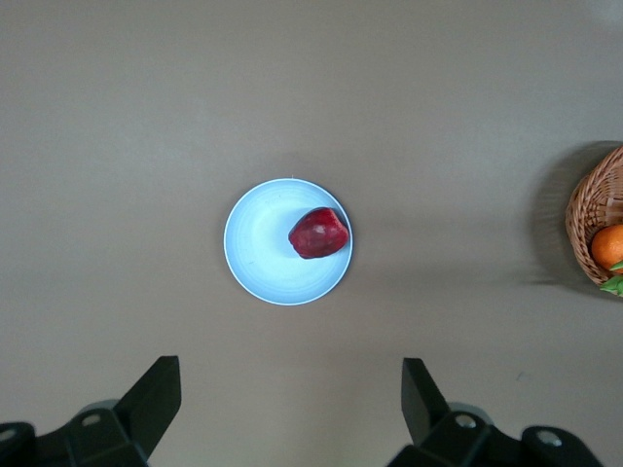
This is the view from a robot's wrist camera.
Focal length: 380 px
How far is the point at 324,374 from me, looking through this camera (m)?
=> about 0.640 meters
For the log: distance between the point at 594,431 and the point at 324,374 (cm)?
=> about 48.5 centimeters
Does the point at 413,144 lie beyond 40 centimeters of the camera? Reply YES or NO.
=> YES
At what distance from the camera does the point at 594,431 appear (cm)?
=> about 65.7 centimeters
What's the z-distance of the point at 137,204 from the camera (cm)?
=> about 59.9 centimeters
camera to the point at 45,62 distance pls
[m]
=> about 0.567 meters
